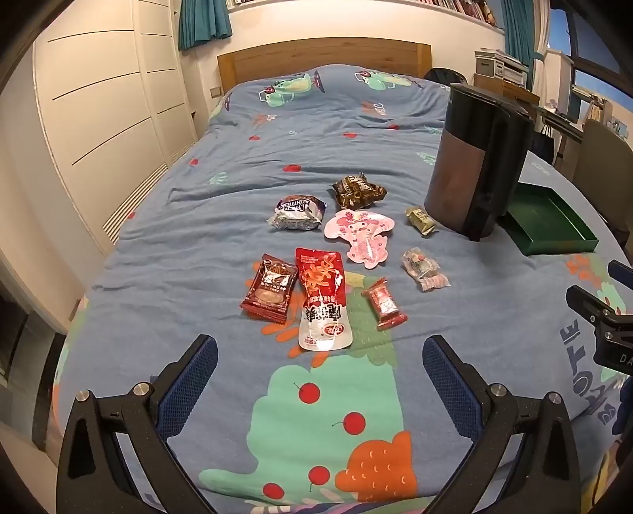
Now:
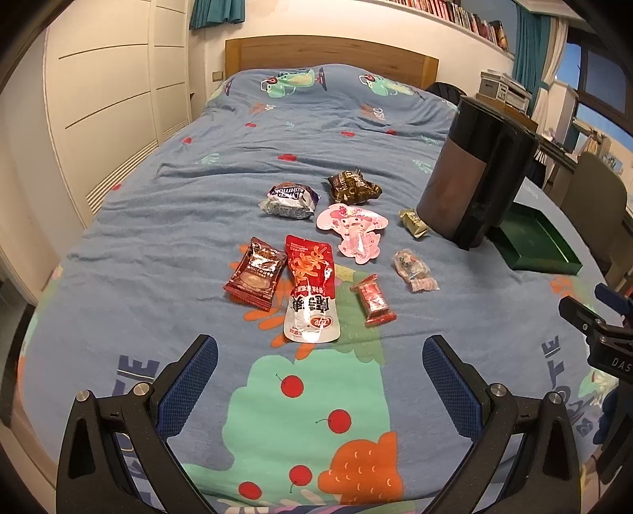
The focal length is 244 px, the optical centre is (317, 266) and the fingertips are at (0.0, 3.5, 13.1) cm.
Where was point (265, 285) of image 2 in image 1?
[279, 299]
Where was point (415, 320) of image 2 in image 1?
[427, 320]
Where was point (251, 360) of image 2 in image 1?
[270, 371]
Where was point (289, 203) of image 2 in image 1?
[296, 216]
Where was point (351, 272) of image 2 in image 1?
[361, 277]
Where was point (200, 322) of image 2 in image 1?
[222, 339]
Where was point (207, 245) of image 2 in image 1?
[222, 266]
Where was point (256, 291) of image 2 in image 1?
[271, 306]
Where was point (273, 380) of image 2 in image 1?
[291, 388]
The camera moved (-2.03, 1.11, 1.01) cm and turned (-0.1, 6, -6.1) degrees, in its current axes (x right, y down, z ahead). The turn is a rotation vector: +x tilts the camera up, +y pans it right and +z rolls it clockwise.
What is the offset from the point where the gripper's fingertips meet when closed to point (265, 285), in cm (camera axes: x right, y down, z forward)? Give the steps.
In image 1: (279, 299)
Lens distortion: small
Corrected for the turn = (279, 299) rotated by (0.1, -6, 6.1) degrees = (249, 294)
Disparity in x = 249 - 265 = -16 px
Pixels from centre = 249 - 317 = -68 px
Depth = (focal length * move right - pixels from centre * move ahead) / disparity = (244 * (-2.03) - (-68) * 1.01) / (-16) = (-495.32 - (-68.68)) / (-16) = -426.64 / (-16) = 26.7 cm
Right of the camera = (x - centre x) * depth / focal length = (265 - 317) * 26.7 / 244 = -5.7 cm
Down from the camera = (y - centre y) * depth / focal length = (285 - 266) * 26.7 / 244 = 2.1 cm
Offset = (right, down, depth) - fingertips = (-5.7, 2.1, 26.7) - (0.0, 3.5, 13.1) = (-5.7, -1.4, 13.6) cm
If I closed now, would that point be between the fingertips? no
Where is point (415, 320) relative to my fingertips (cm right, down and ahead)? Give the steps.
In image 1: (427, 320)
Lens distortion: small
Corrected for the turn = (427, 320) rotated by (0.1, -6, 6.1) degrees = (392, 327)
Disparity in x = 392 - 415 = -23 px
Pixels from centre = 392 - 317 = 75 px
Depth = (focal length * move right - pixels from centre * move ahead) / disparity = (244 * (-2.03) - 75 * 1.01) / (-23) = (-495.32 - 75.75) / (-23) = -571.07 / (-23) = 24.8 cm
Right of the camera: about 10.8 cm
Down from the camera: about 5.9 cm
Offset = (right, down, depth) - fingertips = (10.8, 5.9, 24.8) - (0.0, 3.5, 13.1) = (10.8, 2.4, 11.7) cm
If I closed now, would that point be between the fingertips? no
